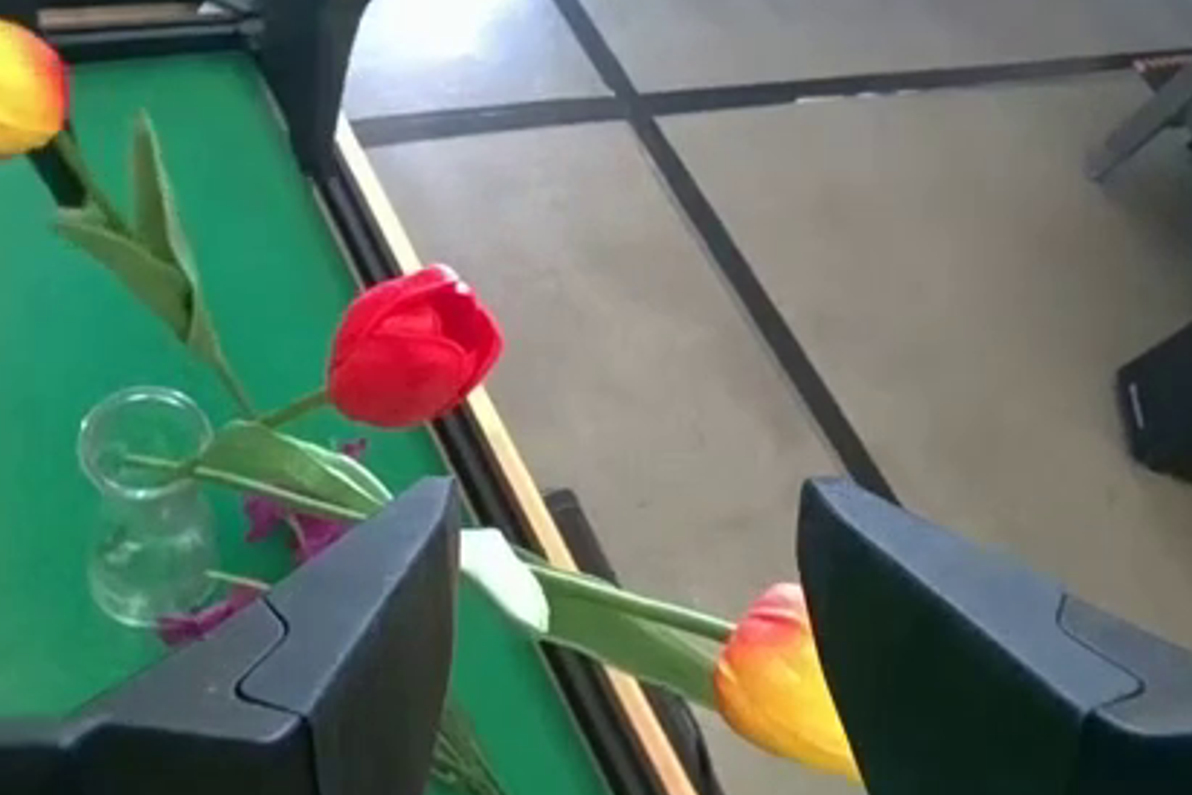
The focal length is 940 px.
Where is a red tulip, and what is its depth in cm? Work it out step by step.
Position in the image: (416, 346)
Edge pixels: (355, 300), (457, 402)
Size in pixels = sqrt((457 - 355)^2 + (402 - 300)^2) = 144 px
Actual size: about 3.3 cm
Depth = focal length * actual size / size in pixels = 940 * 3.3 / 144 = 21.5 cm
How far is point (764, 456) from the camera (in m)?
1.694
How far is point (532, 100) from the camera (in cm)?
198.7
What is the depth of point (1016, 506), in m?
1.842
